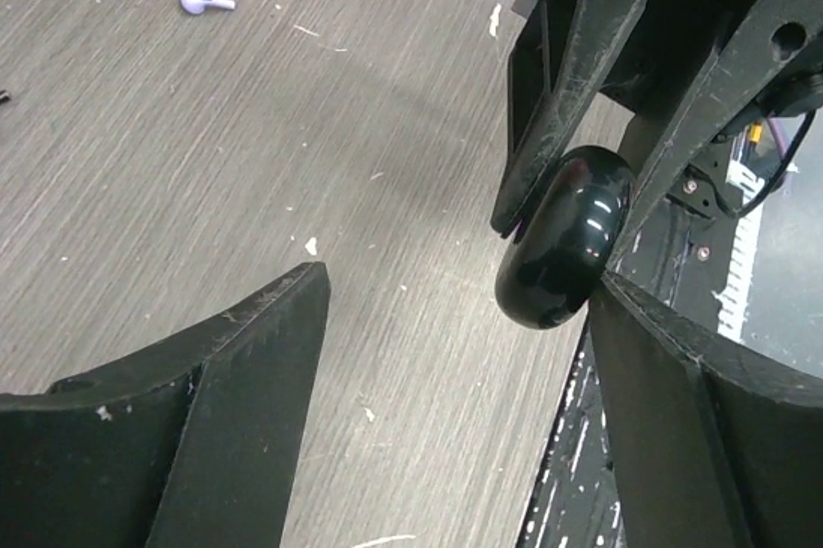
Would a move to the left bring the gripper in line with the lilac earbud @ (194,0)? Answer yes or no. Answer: yes
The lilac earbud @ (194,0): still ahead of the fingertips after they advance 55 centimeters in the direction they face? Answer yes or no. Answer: no
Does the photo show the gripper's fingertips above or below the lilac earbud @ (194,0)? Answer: below
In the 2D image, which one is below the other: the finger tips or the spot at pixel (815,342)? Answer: the spot at pixel (815,342)
